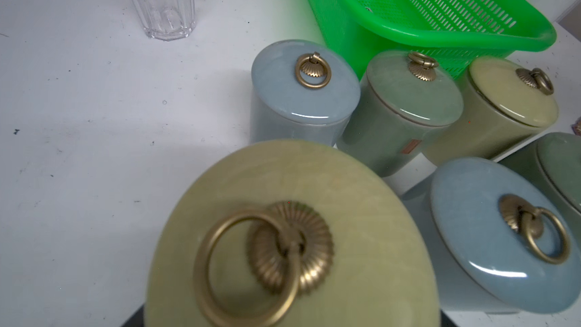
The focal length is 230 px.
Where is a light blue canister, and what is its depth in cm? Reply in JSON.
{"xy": [304, 81], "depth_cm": 14.1}
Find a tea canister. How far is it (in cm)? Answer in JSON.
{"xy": [502, 247], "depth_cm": 10.8}
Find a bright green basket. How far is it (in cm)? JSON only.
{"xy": [425, 2], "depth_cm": 40.1}
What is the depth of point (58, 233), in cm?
16.0
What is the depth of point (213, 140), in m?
0.22
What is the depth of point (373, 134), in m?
0.19
